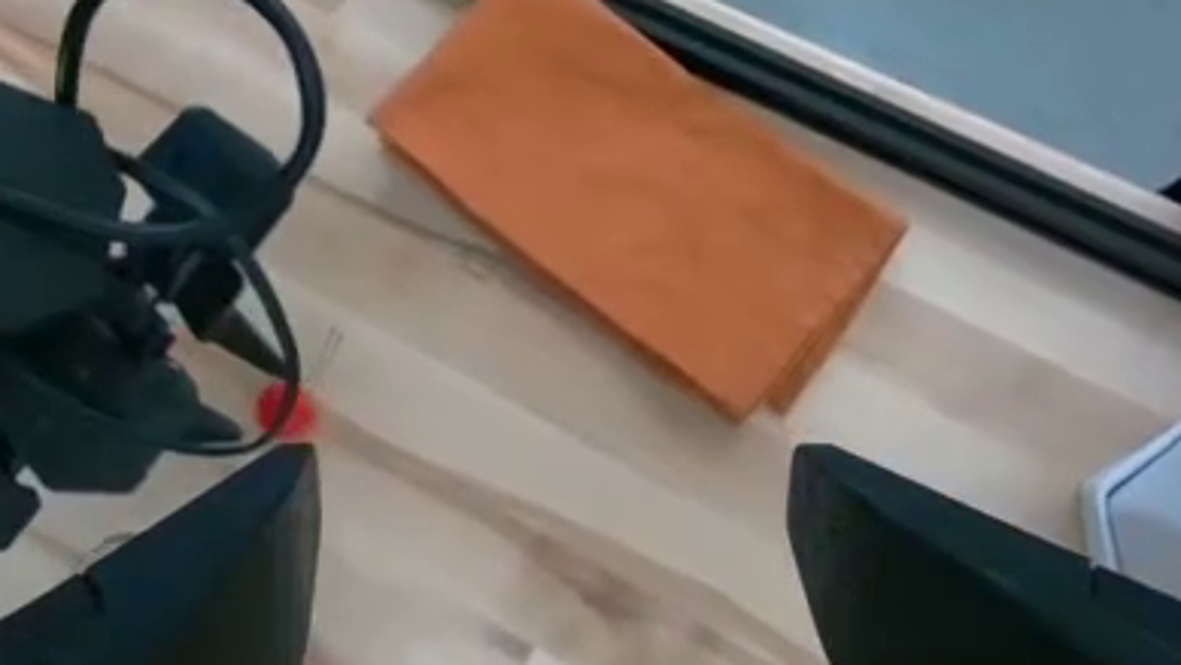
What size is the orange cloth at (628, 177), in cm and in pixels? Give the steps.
True size ≈ 23.0 cm
Endpoints: (446, 41), (839, 336)
Size in pixels = √((839 - 446)² + (336 - 41)²) = 491 px
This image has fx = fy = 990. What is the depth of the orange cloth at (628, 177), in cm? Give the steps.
Depth = focal length · true size / size in pixels = 990 · 23.0 / 491 = 46.4 cm
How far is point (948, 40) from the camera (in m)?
1.41
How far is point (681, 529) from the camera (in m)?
0.44
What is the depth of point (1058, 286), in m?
0.45
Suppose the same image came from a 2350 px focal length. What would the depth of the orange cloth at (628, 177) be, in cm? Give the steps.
Depth = focal length · true size / size in pixels = 2350 · 23.0 / 491 = 110.1 cm
